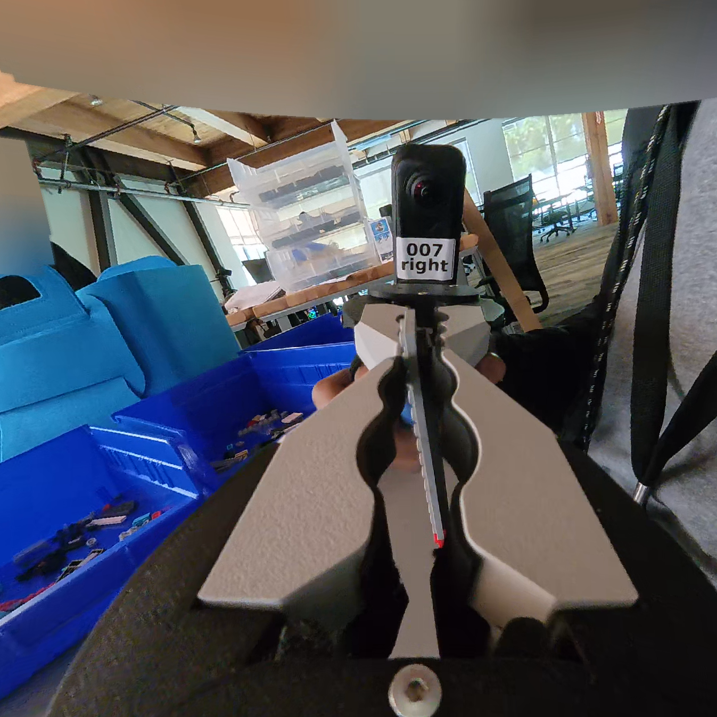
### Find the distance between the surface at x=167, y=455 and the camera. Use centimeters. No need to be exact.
39

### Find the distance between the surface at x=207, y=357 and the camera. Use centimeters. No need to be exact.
77

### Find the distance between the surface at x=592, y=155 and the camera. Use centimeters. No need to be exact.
491

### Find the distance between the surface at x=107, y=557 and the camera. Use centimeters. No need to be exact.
32

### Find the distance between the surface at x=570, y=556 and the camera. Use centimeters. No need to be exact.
6

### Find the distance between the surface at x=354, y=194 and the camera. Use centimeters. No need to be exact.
172

